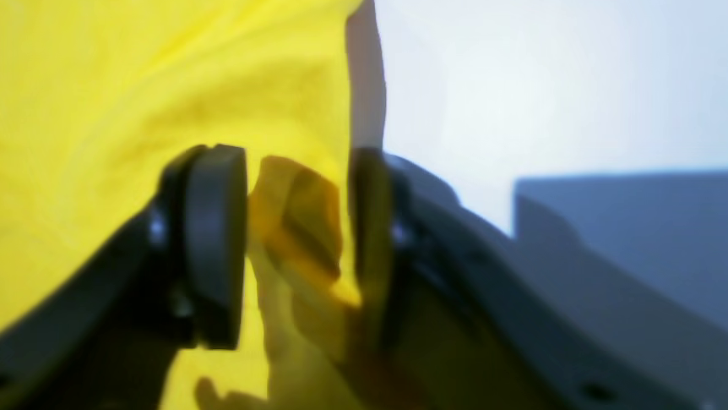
Point (604, 95) lies at roughly 0.098 m from the camera.
Relative to the camera, point (486, 303) sits at a depth of 0.069 m.
The distance between the lens and point (208, 291) is 0.079 m.
Point (653, 334) appears at a camera distance of 0.101 m.
The camera is separated from point (643, 179) by 0.098 m.
distance from point (643, 179) to point (653, 334) is roughly 0.031 m
